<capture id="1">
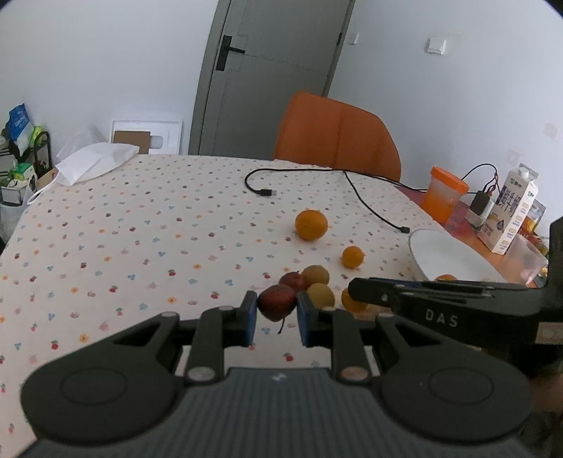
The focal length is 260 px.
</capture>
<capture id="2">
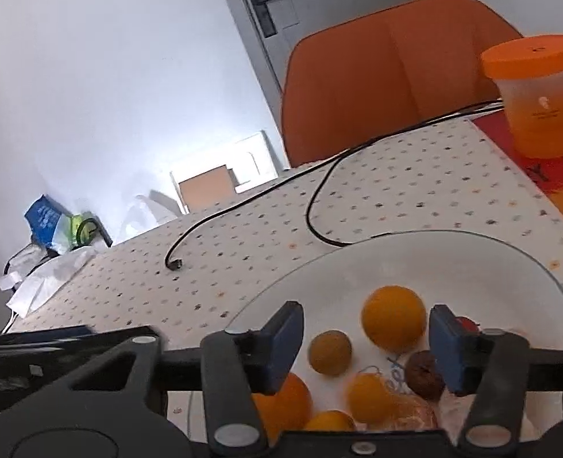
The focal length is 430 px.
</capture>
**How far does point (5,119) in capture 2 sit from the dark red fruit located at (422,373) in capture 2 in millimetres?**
2246 mm.

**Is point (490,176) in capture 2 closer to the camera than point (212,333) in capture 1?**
No.

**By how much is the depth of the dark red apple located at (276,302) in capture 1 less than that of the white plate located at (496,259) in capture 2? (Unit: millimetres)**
81 mm.

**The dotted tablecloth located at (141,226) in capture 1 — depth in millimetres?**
260 mm.

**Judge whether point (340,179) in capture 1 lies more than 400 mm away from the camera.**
Yes.

